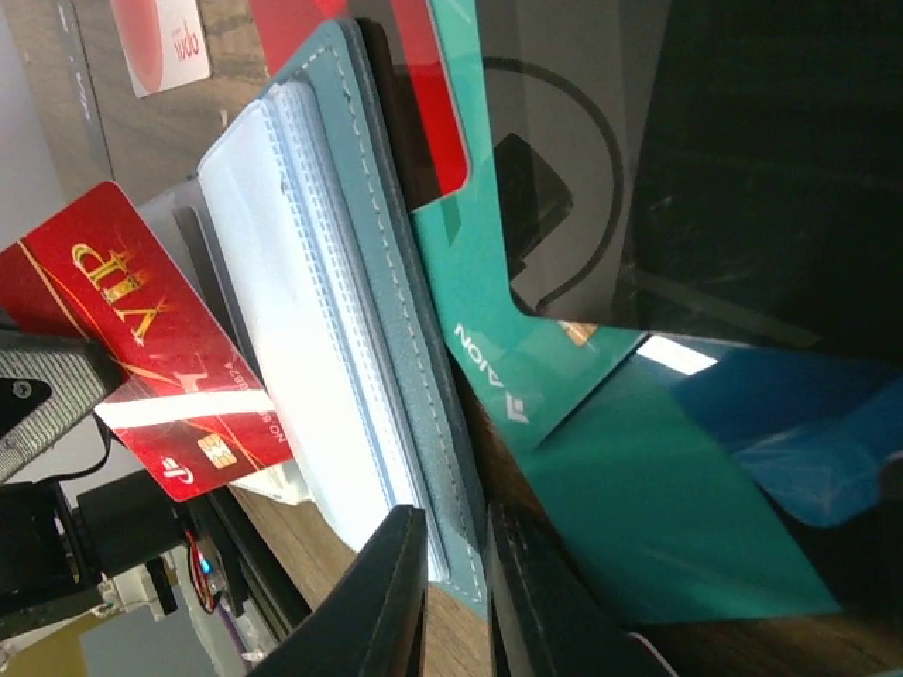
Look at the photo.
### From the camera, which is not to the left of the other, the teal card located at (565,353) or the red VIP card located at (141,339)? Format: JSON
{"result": "the teal card"}

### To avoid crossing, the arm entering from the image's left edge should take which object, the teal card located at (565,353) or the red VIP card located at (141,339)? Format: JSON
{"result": "the red VIP card"}

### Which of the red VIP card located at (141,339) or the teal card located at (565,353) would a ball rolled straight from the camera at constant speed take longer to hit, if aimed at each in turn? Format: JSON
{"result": "the red VIP card"}

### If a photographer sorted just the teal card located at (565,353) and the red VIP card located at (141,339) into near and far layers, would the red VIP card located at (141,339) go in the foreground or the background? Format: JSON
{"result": "the background"}

